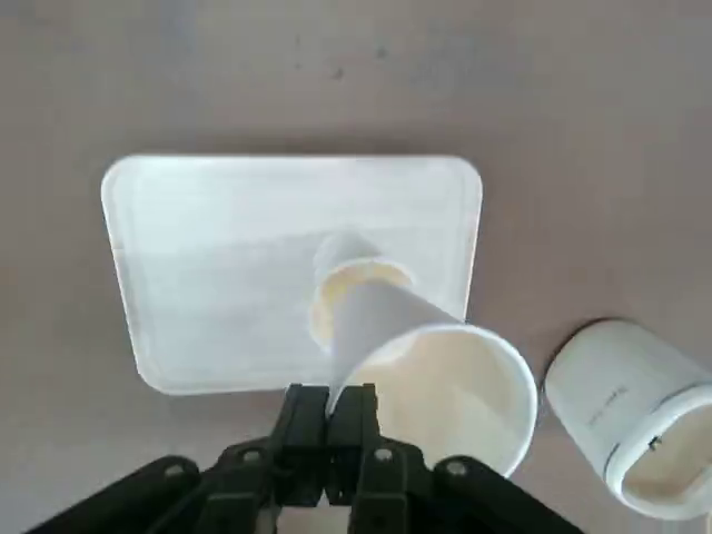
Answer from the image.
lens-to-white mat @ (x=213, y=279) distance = 36.7 cm
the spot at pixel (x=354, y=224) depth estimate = 36.5 cm
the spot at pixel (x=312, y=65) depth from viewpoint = 31.8 cm
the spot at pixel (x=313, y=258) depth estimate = 37.2 cm
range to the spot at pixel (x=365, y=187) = 35.4 cm
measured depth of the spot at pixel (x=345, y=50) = 31.7 cm
